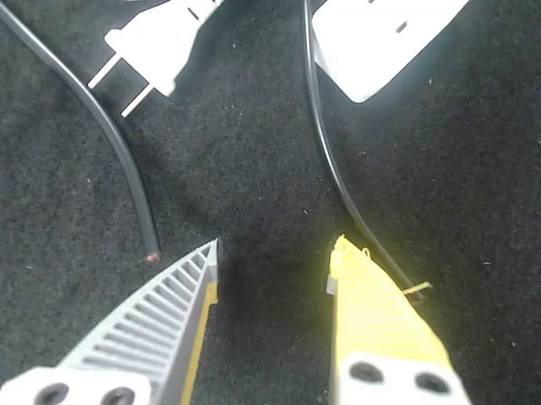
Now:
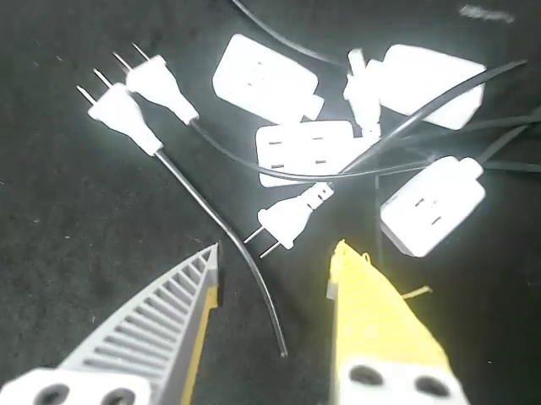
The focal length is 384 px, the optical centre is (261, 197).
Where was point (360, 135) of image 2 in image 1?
out of view
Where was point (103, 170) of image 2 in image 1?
out of view
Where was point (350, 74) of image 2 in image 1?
out of view
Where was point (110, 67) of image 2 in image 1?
out of view
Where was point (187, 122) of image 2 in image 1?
out of view
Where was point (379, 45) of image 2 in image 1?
out of view
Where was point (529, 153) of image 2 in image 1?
out of view
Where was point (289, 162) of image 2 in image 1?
out of view
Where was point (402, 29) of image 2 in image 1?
out of view
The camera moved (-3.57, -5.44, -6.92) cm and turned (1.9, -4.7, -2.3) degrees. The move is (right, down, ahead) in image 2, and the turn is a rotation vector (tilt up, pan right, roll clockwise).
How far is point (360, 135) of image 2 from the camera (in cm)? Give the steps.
Match in image 1: out of view, so can't triangulate
Depth ~ 20.0 cm
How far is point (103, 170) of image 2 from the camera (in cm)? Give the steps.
Match in image 1: out of view, so can't triangulate
Depth ~ 21.7 cm
